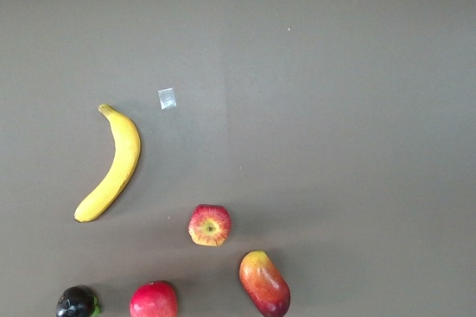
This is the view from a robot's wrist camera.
> Pushing the banana from its left side in the image, would it travel toward the edge or the middle of the photo?
a: the middle b: the edge
a
> To find the banana in a copy of this photo flipped top-to-bottom, should you look on the left or right?
a: left b: right
a
